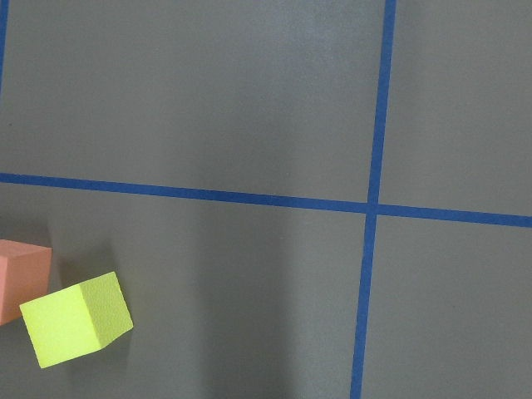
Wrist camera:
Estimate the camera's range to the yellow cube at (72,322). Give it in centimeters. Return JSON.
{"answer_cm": 33.1}
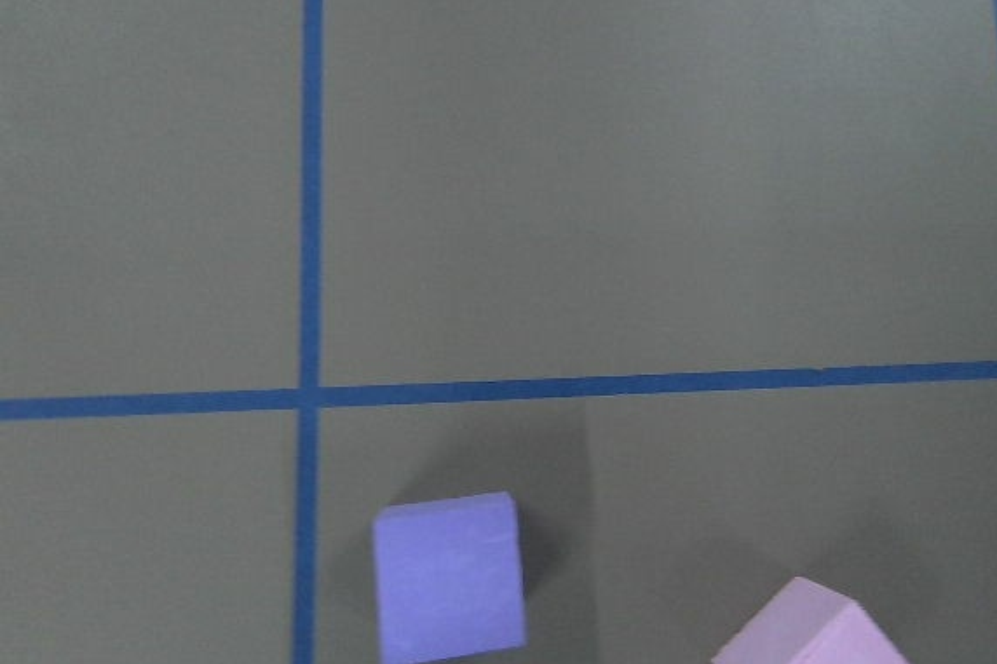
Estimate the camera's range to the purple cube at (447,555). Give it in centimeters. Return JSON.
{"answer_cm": 34.1}
